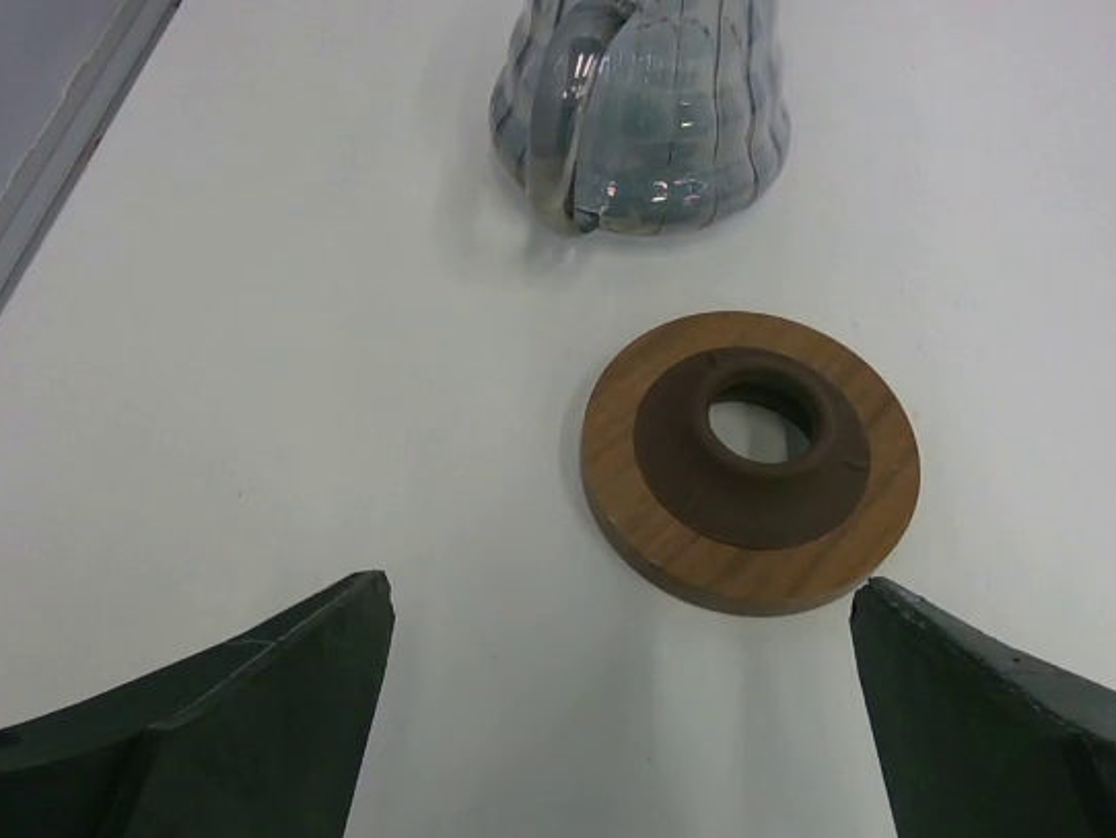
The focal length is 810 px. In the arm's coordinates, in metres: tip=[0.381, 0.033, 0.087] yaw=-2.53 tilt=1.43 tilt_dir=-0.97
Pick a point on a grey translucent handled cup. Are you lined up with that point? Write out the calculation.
Grey translucent handled cup: at (639, 118)
Spot straight below the gripper: (602, 710)
Gap right in the image ≈ 0.006 m
Gap up in the image ≈ 0.165 m
Image right, in the arm's axes = (cos(yaw), sin(yaw)) = (cos(-2.53), sin(-2.53)) = (-0.819, -0.574)
Image up, in the arm's axes = (-sin(yaw), cos(yaw)) = (0.574, -0.819)
Move = gap right * image right + gap up * image up = 0.006 * (-0.819, -0.574) + 0.165 * (0.574, -0.819) = (0.090, -0.139) m
New position = tip + move = (0.381, 0.033) + (0.090, -0.139) = (0.471, -0.106) m
Distance to move = sqrt(0.090^2 + (-0.139)^2) = 0.166 m
Lined up (within 0.02 m)? 0.166 >= 0.02, so no
